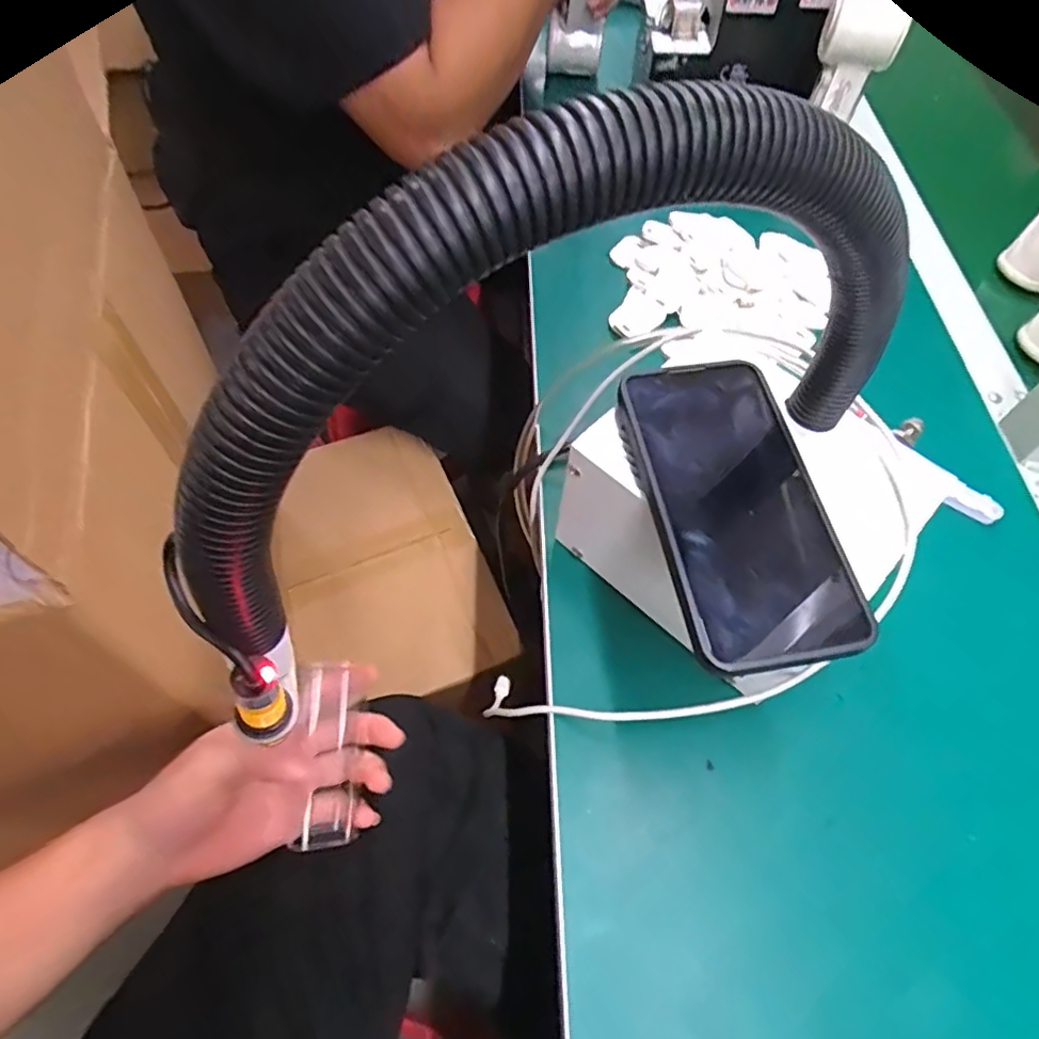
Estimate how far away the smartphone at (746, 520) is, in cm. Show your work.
Edge pixels: (692, 366), (795, 667)
Actual span parallel to the image plane ≈ 15.2 cm
Span in the image = √((795 − 692)² + (667 − 366)²) = 318 px
Focal length ≈ 650 px
Distance = focal length × actual span / span in the image = 650 × 15.2 / 318 = 31.1 cm
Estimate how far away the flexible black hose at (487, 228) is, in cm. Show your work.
Edge pixels: (174, 502), (903, 208)
Actual span parallel to the image plane ≈ 26.8 cm
Span in the image = √((903 − 174)² + (502 − 208)²) = 786 px
Distance = focal length × actual span / span in the image = 650 × 26.8 / 786 = 22.2 cm
